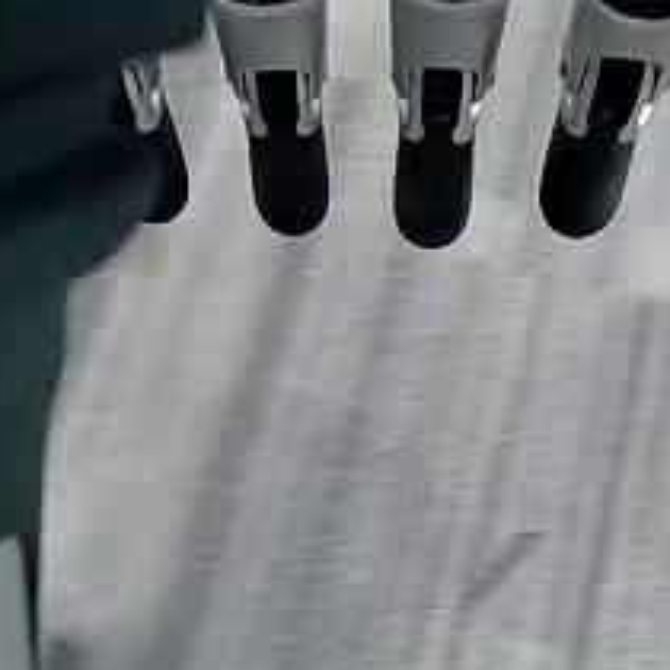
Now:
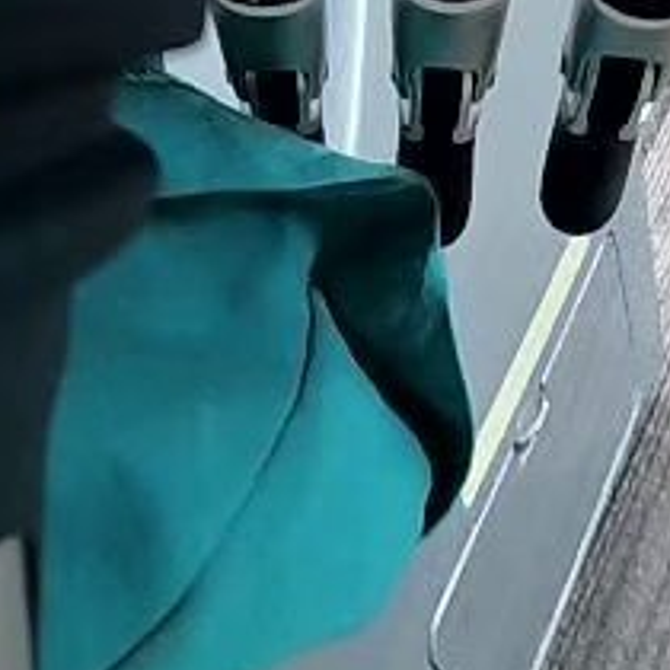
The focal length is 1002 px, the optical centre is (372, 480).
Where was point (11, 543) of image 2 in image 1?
on the gripper
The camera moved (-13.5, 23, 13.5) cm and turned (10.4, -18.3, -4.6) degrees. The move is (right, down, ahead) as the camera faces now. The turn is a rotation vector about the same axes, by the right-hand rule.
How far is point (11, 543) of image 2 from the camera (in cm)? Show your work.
In image 1: it moves with the camera, so can't triangulate
Estimated depth ≈ 5.8 cm
